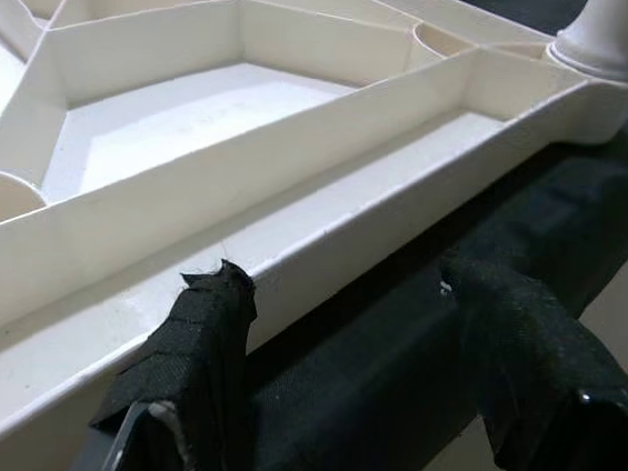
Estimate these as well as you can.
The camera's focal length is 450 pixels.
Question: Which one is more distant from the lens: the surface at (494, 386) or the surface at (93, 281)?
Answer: surface at (93, 281)

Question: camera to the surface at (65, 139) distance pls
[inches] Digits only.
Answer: 7.7

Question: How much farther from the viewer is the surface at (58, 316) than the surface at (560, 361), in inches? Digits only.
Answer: 2.7

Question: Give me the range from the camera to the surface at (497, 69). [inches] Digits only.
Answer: 9.2

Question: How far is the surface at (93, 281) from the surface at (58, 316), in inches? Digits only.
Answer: 0.5

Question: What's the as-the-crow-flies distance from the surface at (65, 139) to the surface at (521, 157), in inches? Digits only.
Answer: 8.1

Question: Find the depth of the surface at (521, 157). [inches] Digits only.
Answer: 8.3

